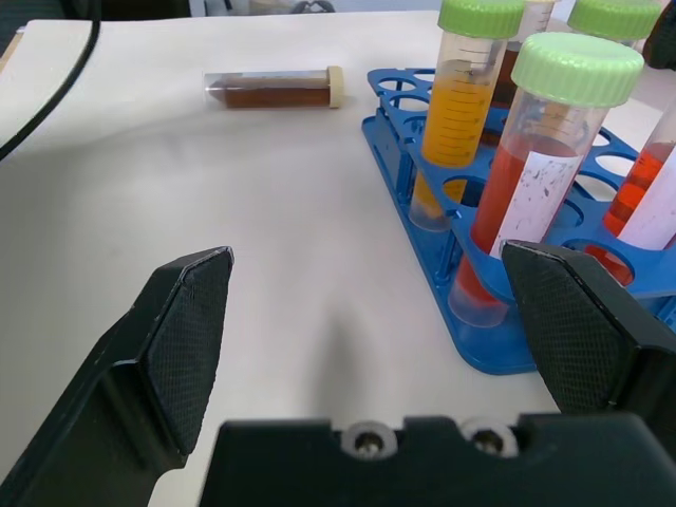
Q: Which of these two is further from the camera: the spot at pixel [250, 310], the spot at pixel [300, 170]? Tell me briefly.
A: The spot at pixel [300, 170] is further away.
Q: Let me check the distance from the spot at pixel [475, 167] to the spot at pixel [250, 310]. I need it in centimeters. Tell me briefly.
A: That's roughly 12.9 centimetres.
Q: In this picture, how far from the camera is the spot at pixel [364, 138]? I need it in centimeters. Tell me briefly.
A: The depth is 32.3 centimetres.
